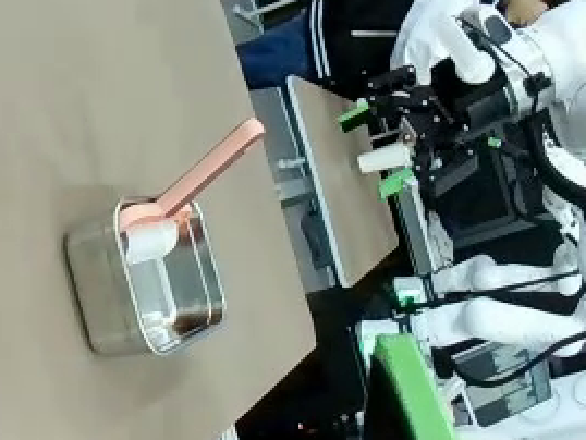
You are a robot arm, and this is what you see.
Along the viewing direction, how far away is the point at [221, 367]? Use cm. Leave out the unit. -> 83.6
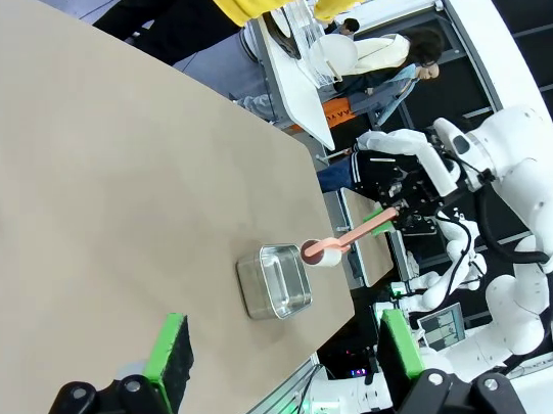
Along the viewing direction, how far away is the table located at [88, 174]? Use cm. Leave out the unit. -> 39.1
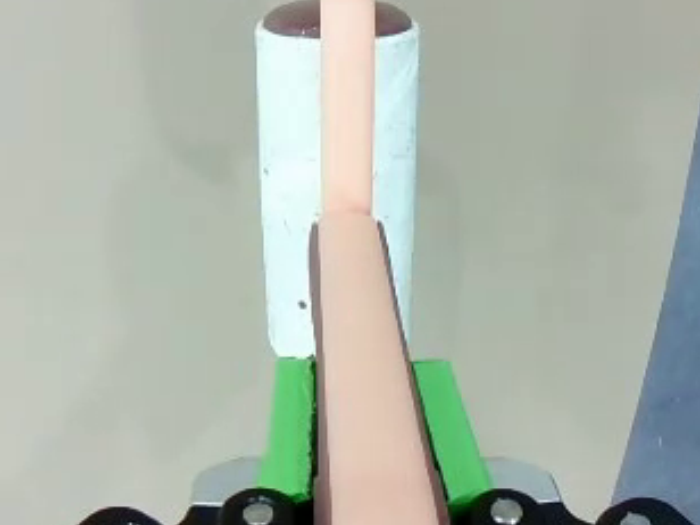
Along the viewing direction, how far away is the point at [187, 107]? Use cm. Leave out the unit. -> 33.6
